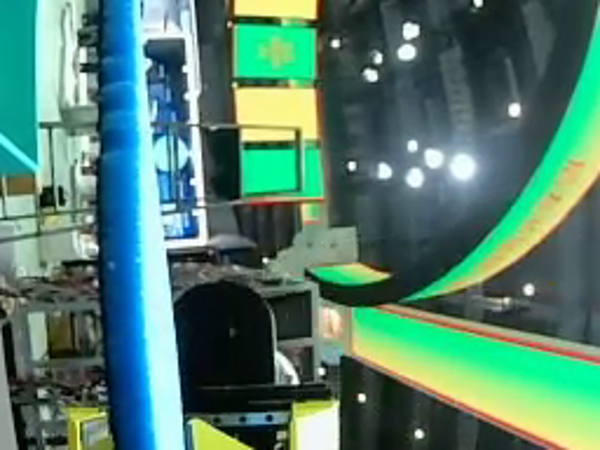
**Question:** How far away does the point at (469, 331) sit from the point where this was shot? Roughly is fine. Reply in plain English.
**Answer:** From where the picture was taken, the point at (469, 331) is about 506 cm away.

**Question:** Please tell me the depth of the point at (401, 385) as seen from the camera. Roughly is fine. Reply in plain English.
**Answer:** The point at (401, 385) lies at roughly 664 cm from the camera.

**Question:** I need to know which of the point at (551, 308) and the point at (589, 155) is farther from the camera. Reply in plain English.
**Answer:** Seen from the camera, of the point at (551, 308) and the point at (589, 155) the further one is the point at (551, 308).

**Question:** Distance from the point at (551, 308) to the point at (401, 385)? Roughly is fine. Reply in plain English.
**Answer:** The straight-line distance between the point at (401, 385) and the point at (551, 308) is 259 cm.

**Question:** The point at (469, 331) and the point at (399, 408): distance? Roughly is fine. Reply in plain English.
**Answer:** From the point at (469, 331) to the point at (399, 408) it is 221 cm.

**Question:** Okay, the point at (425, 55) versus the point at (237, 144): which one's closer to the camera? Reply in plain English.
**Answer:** In the depth comparison of the point at (425, 55) and the point at (237, 144), the closer one is the point at (237, 144).

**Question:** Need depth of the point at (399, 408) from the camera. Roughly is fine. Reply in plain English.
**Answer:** The point at (399, 408) is at a depth of 667 cm.

